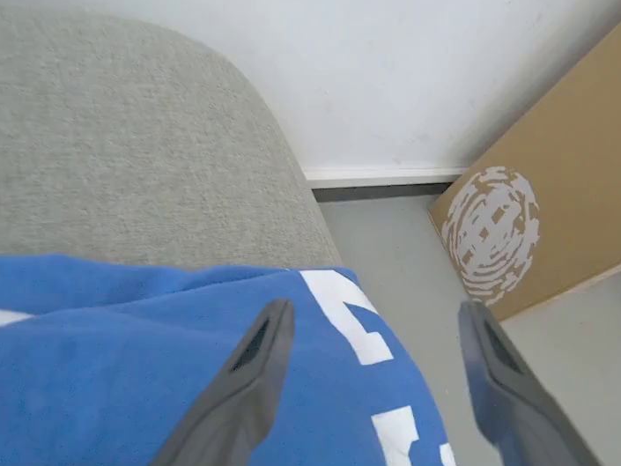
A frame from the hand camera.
Operator: So how much further back is the white skirting board at pixel [378, 175] than pixel [592, 26], then?
Robot: 16.6 cm
